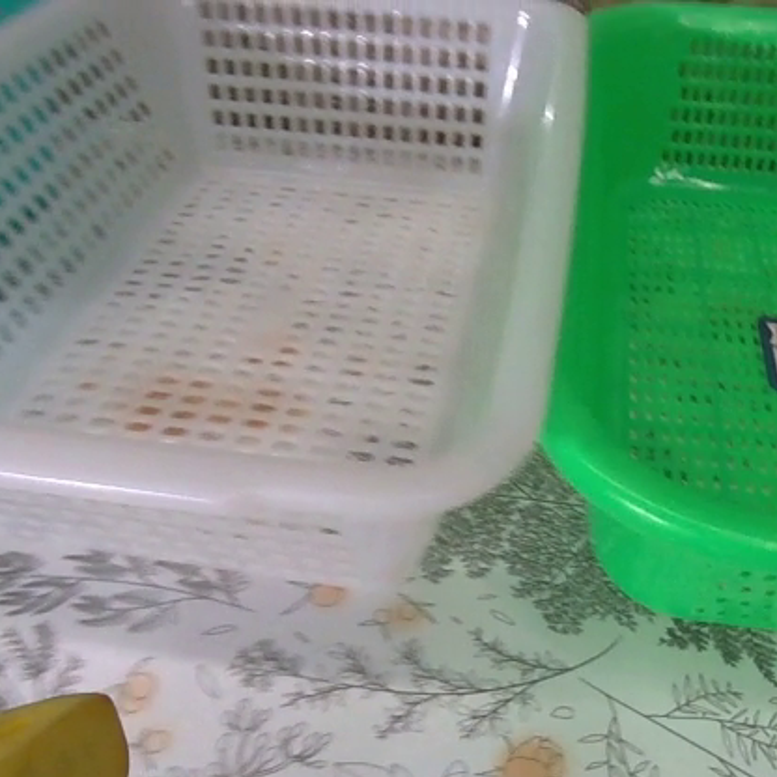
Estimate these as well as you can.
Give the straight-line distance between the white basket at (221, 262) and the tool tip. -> 34.7 centimeters
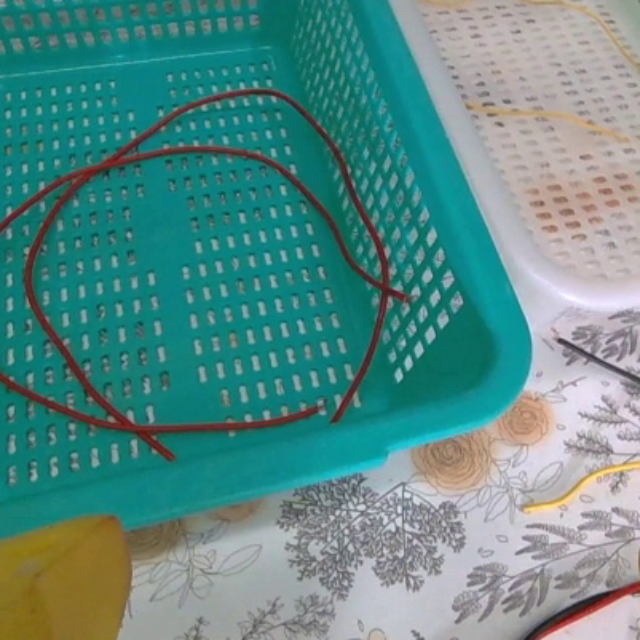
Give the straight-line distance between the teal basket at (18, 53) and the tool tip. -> 41.6 centimeters
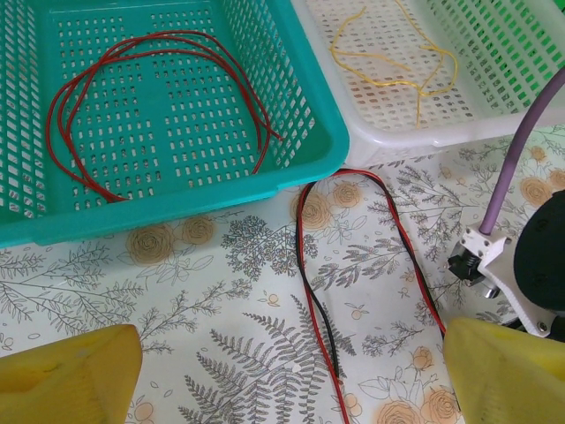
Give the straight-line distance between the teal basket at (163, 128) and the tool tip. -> 30.0 centimeters
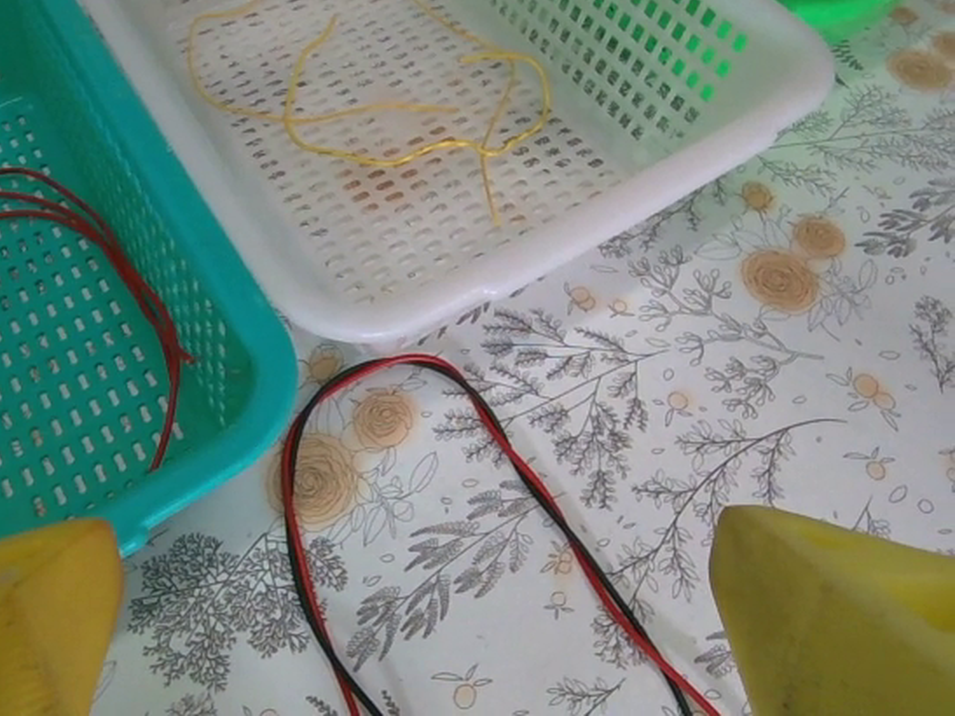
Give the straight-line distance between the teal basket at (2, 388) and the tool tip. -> 28.7 centimeters
